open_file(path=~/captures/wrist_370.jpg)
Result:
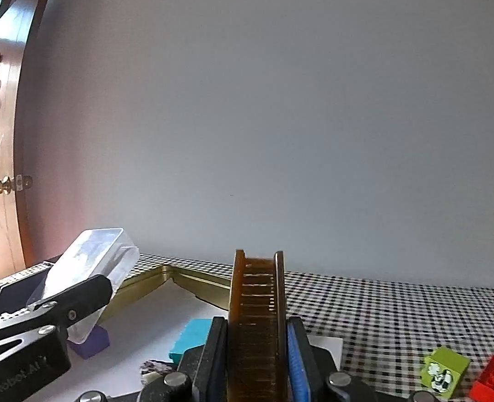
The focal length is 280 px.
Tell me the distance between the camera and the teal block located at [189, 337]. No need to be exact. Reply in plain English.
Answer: In this image, the depth of the teal block located at [189, 337] is roughly 0.23 m.
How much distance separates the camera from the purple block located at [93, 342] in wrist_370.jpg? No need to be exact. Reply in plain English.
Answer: The depth at the purple block located at [93, 342] in wrist_370.jpg is 0.24 m.
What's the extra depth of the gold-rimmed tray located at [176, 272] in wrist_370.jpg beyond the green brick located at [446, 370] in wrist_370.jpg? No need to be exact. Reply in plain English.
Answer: The gold-rimmed tray located at [176, 272] in wrist_370.jpg is more remote from the camera than the green brick located at [446, 370] in wrist_370.jpg by 0.22 m.
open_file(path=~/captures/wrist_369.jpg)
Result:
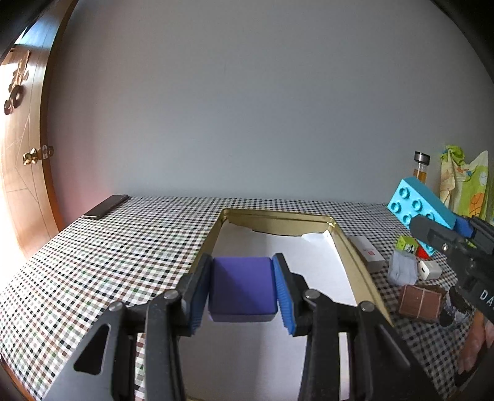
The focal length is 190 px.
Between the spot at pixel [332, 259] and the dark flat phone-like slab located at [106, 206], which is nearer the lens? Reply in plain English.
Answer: Weighing the dark flat phone-like slab located at [106, 206] against the spot at pixel [332, 259] for camera distance, the nearer is the spot at pixel [332, 259].
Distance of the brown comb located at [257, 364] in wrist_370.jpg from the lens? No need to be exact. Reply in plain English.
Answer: The camera is separated from the brown comb located at [257, 364] in wrist_370.jpg by 0.09 m.
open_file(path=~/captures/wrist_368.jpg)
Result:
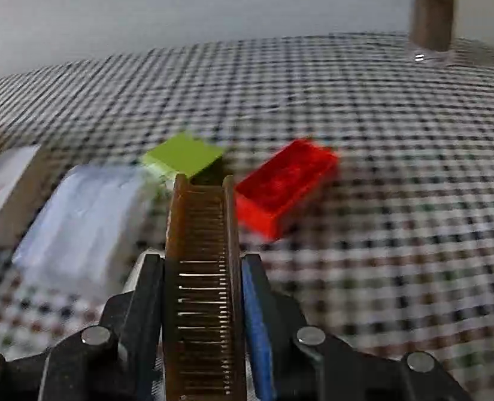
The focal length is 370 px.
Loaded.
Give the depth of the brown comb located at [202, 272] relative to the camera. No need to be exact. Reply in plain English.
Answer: The brown comb located at [202, 272] has a depth from the camera of 0.12 m.
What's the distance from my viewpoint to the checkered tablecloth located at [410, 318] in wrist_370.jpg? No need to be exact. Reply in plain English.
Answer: The photo places the checkered tablecloth located at [410, 318] in wrist_370.jpg at a depth of 0.31 m.
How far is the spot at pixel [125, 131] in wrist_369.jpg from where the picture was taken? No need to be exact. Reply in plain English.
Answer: In camera coordinates, the spot at pixel [125, 131] in wrist_369.jpg has a depth of 0.48 m.
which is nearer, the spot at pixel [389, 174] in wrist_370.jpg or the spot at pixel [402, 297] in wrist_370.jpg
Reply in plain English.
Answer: Of the two, the spot at pixel [389, 174] in wrist_370.jpg and the spot at pixel [402, 297] in wrist_370.jpg, the one nearest the camera is the spot at pixel [402, 297] in wrist_370.jpg.
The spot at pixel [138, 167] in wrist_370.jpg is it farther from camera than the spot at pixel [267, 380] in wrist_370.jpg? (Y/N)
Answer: Y.
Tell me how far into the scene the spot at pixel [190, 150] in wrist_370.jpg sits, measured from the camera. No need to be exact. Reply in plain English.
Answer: The distance from the camera to the spot at pixel [190, 150] in wrist_370.jpg is 0.59 m.
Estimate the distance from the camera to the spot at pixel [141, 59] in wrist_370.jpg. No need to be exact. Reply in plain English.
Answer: Measured from the camera, the spot at pixel [141, 59] in wrist_370.jpg is 0.62 m away.
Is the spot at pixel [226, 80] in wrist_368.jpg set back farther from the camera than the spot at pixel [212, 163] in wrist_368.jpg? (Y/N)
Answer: Y.
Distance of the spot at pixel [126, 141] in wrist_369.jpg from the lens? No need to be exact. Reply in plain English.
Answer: The spot at pixel [126, 141] in wrist_369.jpg is at a depth of 0.49 m.
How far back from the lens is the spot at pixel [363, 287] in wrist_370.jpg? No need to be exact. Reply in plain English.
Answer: Judging by eye, the spot at pixel [363, 287] in wrist_370.jpg is 0.43 m from the camera.
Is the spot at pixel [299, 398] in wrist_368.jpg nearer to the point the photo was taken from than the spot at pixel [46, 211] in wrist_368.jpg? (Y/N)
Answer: Y.
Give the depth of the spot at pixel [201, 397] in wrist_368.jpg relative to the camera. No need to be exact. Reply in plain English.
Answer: The spot at pixel [201, 397] in wrist_368.jpg is at a depth of 0.09 m.
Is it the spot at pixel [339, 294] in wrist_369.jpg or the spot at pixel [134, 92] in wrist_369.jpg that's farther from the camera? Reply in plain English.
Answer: Measured from the camera, the farther of the spot at pixel [339, 294] in wrist_369.jpg and the spot at pixel [134, 92] in wrist_369.jpg is the spot at pixel [134, 92] in wrist_369.jpg.
